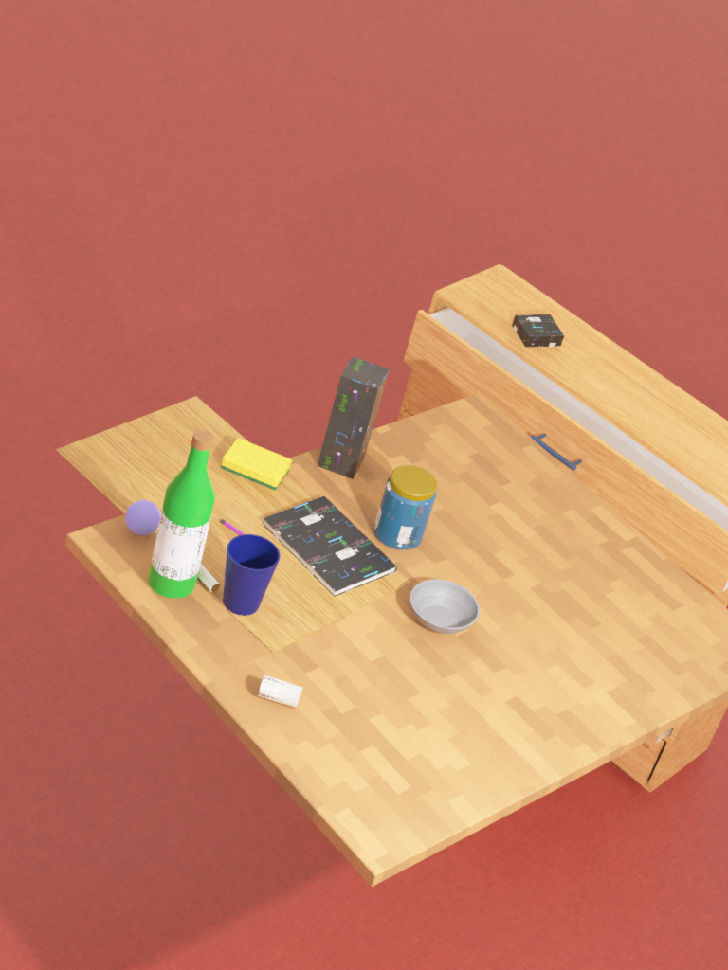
Is the battery at (208, 579) less than 6 feet out from the lens? Answer yes or no. No
Distance of the bowl at (444, 606) from the lens? (Unit: feet) 10.6 feet
Which one is more distant from the lens: the point at (421, 946) or the bottle at (184, 524)? The point at (421, 946)
Looking at this photo, is the ball at (142, 517) or the point at (29, 390) farther from where the picture was taken? The point at (29, 390)
Depth comparison between the point at (308, 552) and the point at (105, 510): which is farther? The point at (105, 510)
Give the depth of the point at (104, 505) relative to the camera. (Unit: feet) 14.9 feet
Which is nearer in depth, the point at (448, 615) or the point at (559, 427)? The point at (448, 615)
